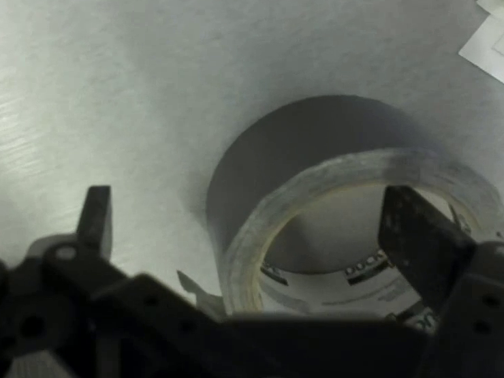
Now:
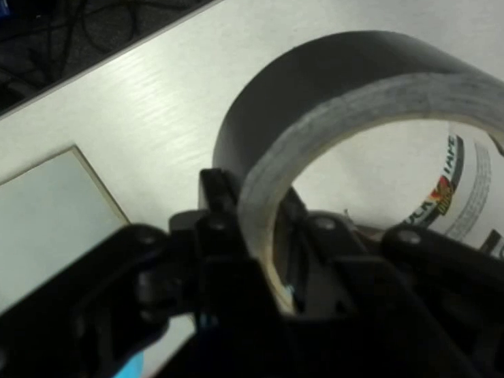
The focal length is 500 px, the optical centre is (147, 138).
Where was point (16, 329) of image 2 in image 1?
on the gripper
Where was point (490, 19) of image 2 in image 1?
out of view
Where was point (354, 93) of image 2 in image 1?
moved
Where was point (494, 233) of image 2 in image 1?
moved
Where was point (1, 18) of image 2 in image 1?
out of view
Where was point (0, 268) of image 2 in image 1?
out of view
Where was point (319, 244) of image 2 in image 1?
on the gripper
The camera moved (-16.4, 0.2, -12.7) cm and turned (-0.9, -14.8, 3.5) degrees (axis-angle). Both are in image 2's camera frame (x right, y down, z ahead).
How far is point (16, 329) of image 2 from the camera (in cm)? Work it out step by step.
In image 1: it moves with the camera, so can't triangulate
Depth by eye: about 9.1 cm
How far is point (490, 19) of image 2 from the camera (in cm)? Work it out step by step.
In image 1: out of view, so can't triangulate
Depth by eye: about 30.1 cm
